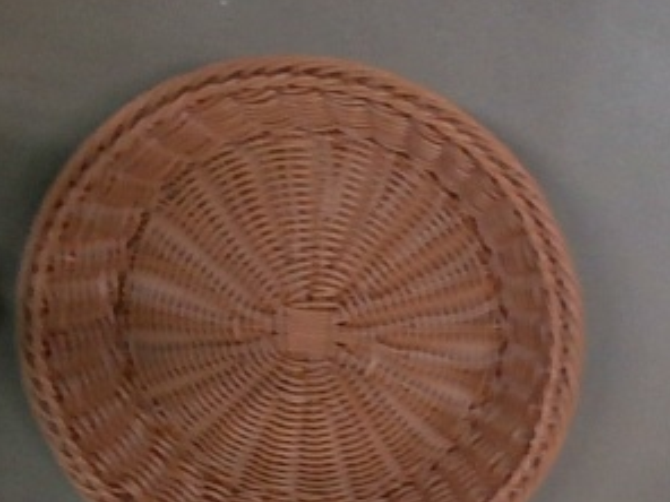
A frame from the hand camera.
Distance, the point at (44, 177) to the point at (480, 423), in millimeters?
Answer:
~283 millimeters
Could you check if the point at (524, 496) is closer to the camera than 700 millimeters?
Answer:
Yes
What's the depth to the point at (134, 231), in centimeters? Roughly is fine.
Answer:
~50 centimeters
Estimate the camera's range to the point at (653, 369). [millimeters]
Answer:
~495 millimeters
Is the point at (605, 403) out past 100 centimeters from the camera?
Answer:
No
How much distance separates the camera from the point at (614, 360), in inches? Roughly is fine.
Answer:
~20 inches
